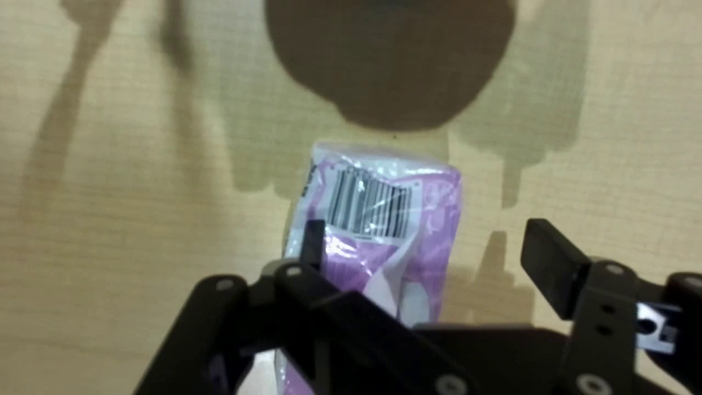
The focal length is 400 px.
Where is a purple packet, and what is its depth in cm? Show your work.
Position in the image: (381, 192)
Edges: (294, 214), (450, 249)
Span in the image = sqrt((450 - 294)**2 + (249 - 214)**2) = 160 px
Real span ~ 6.2 cm
Distance = focal length * real span / span in the image = 400 * 6.2 / 160 = 15.5 cm
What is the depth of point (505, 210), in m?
0.186
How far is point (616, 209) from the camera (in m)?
0.195
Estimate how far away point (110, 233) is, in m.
0.160
